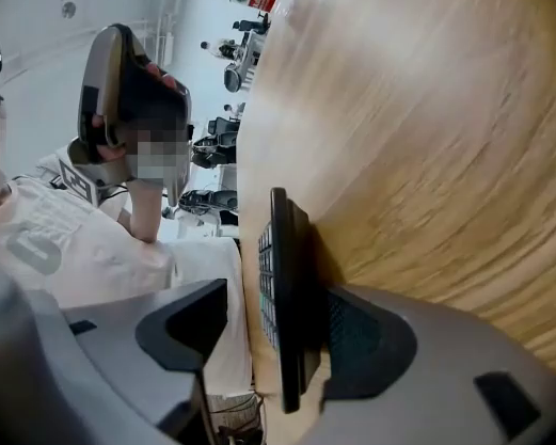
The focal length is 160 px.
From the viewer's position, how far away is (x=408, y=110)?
53 millimetres

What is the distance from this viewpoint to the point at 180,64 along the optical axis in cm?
301.8

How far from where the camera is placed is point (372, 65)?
2.46 inches

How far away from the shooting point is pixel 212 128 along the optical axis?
3165 mm

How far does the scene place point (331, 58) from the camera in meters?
0.094

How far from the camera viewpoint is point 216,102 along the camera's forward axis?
13.678ft
